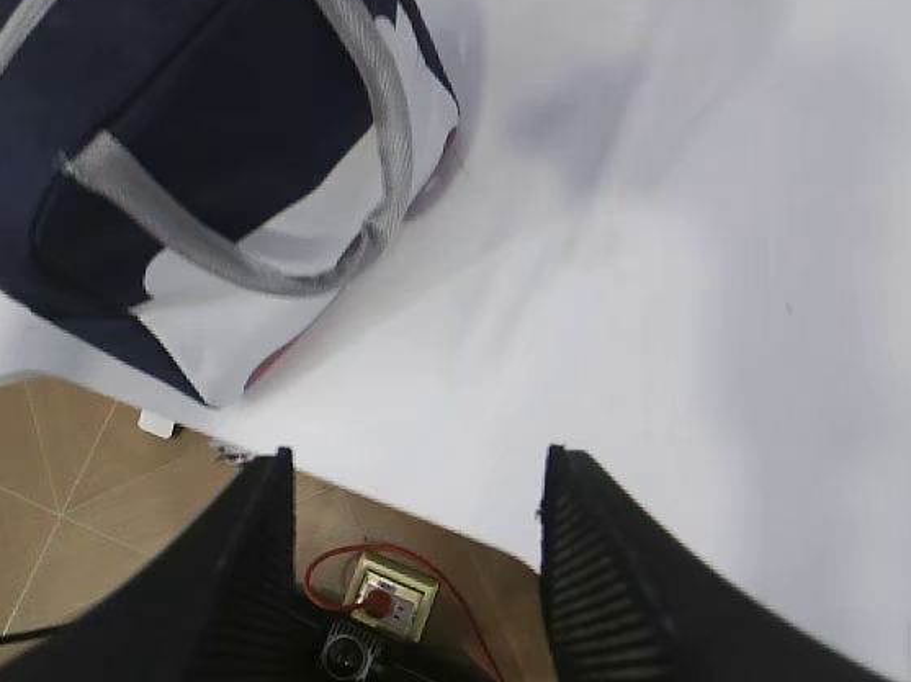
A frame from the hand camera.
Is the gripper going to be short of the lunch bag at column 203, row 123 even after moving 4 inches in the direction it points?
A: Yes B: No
A
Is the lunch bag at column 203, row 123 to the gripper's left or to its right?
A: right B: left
B
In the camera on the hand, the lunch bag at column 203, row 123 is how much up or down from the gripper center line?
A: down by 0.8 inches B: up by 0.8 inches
B
